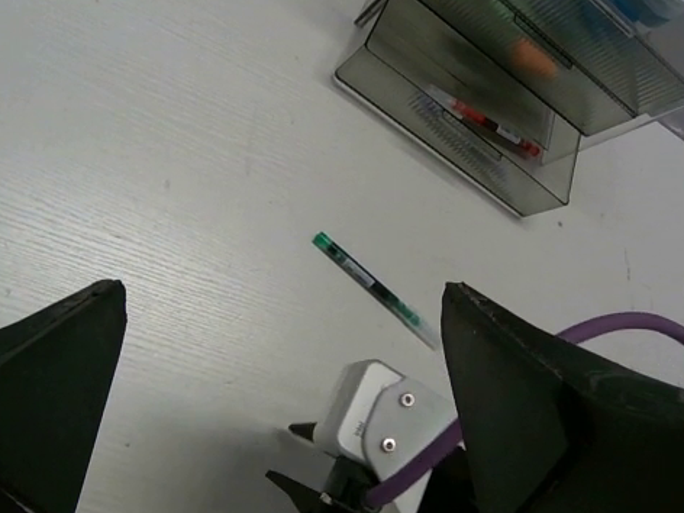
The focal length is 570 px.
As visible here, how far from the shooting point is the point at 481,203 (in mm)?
550

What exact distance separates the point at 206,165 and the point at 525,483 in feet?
1.17

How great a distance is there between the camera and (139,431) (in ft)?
1.16

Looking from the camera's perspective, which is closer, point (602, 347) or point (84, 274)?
point (84, 274)

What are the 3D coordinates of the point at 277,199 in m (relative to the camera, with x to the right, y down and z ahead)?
(-0.050, -0.044, 0.436)

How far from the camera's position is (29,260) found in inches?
13.27

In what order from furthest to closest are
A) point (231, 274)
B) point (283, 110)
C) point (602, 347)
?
point (602, 347) → point (283, 110) → point (231, 274)

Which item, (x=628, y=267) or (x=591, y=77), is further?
(x=628, y=267)

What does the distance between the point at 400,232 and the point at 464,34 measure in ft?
0.60

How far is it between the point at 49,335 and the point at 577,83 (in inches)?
20.14

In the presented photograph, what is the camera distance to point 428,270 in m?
0.50

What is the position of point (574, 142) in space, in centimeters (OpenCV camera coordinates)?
(22.8, -11.2, 57.1)

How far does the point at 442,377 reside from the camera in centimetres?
48.4

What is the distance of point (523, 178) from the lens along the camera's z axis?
1.702 feet

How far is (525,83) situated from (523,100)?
34 mm

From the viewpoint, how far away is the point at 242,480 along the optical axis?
38.1 cm

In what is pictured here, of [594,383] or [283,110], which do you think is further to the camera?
[283,110]

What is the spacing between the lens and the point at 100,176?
37.0 centimetres

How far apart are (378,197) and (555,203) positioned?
0.555ft

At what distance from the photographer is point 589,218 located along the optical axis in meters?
0.63

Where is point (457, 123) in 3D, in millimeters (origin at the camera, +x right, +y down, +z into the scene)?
(96, -111, 478)

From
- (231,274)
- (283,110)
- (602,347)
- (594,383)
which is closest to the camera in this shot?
(594,383)
